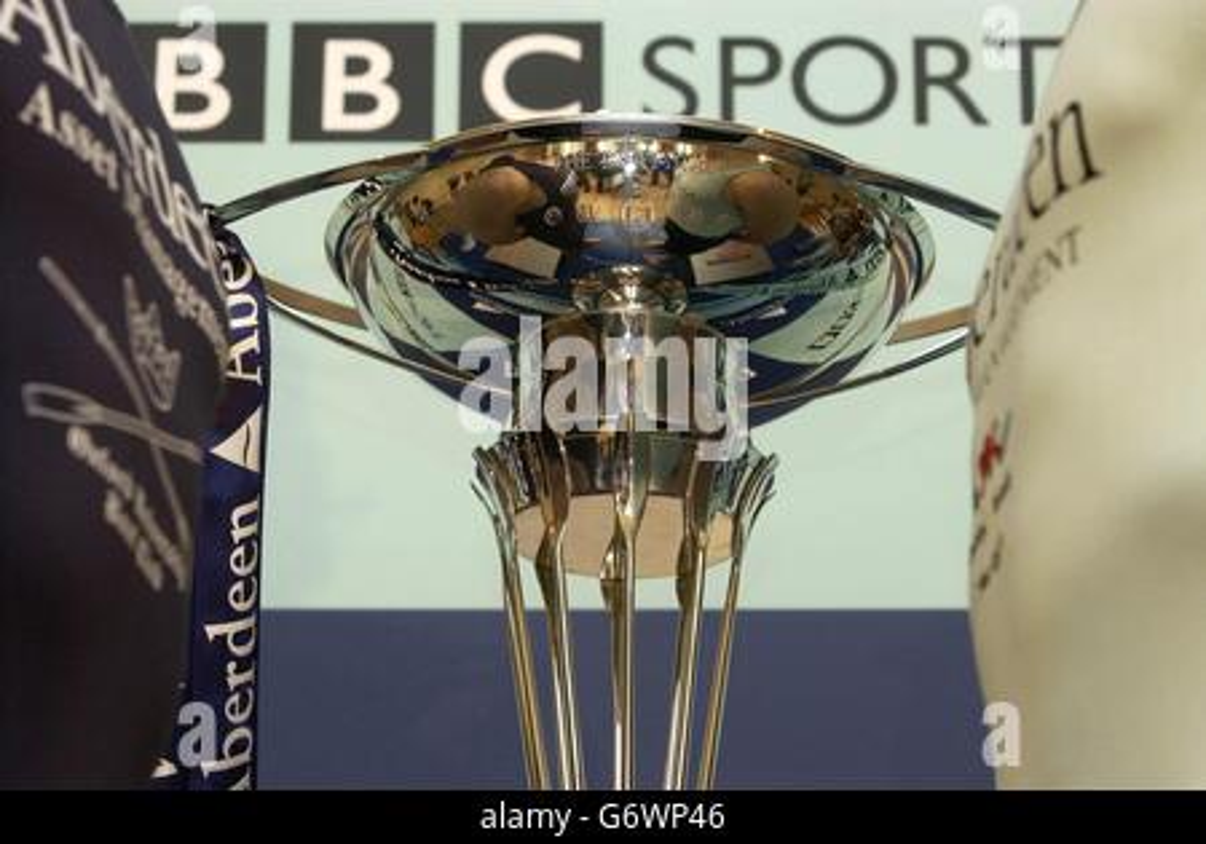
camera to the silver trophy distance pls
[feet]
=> 5.9ft.
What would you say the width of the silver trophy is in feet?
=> 1.4ft.
